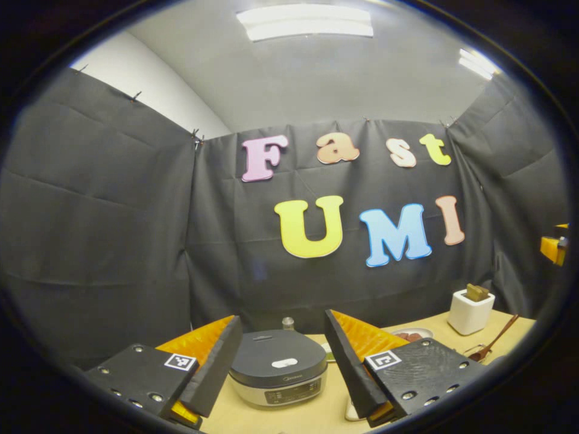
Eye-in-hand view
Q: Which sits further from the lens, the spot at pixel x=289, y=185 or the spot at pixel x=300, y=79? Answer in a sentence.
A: The spot at pixel x=300, y=79 is the more distant one.
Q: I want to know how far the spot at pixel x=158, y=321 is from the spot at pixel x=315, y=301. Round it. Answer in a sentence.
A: I get 0.78 m.
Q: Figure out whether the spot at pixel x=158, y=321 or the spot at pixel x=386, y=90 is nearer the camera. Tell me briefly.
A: Closer: the spot at pixel x=158, y=321
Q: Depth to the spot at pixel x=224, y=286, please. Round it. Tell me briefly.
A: Roughly 0.95 m from the viewpoint.
